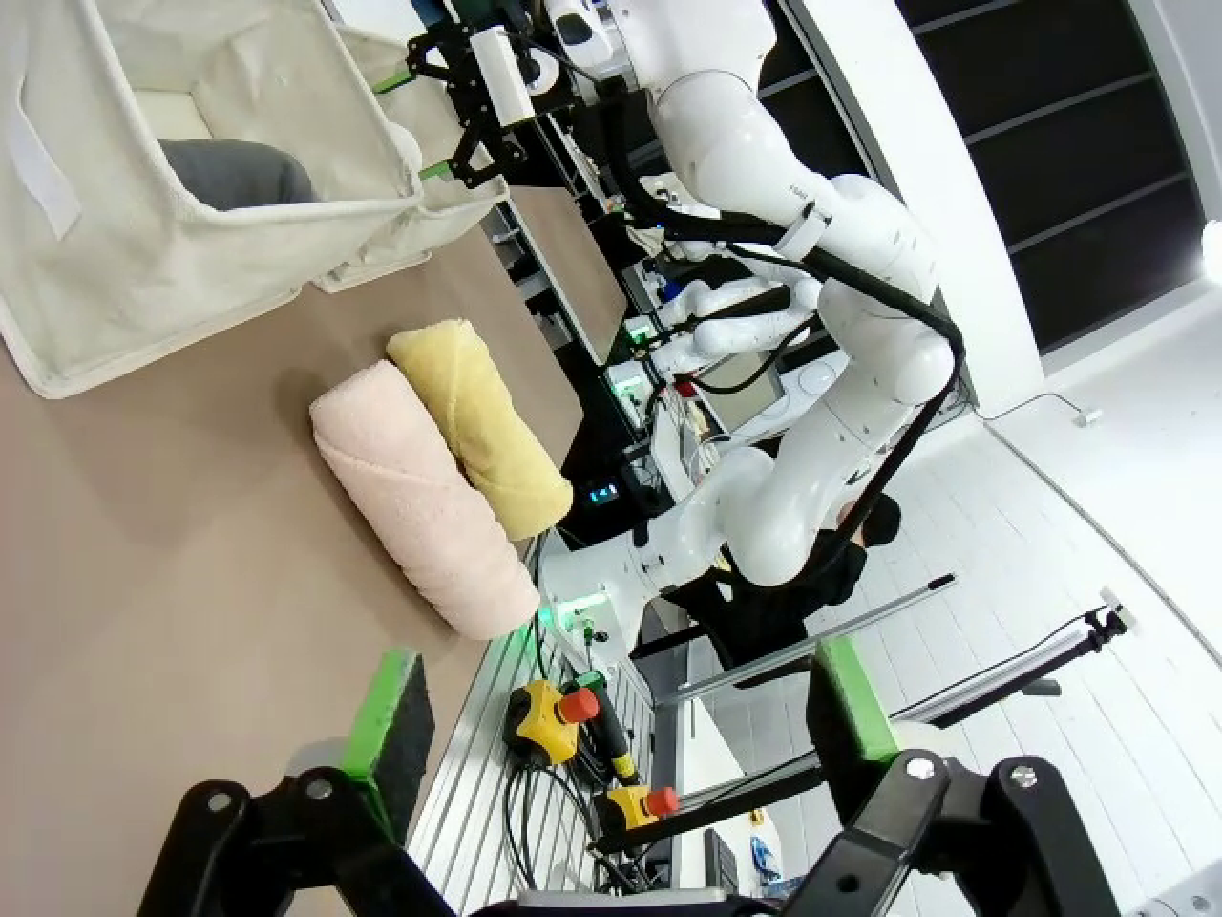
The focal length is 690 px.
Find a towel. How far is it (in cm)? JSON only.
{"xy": [379, 440], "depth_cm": 43.4}
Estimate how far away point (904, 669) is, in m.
3.031
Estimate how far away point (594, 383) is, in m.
2.062
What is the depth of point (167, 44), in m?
0.347
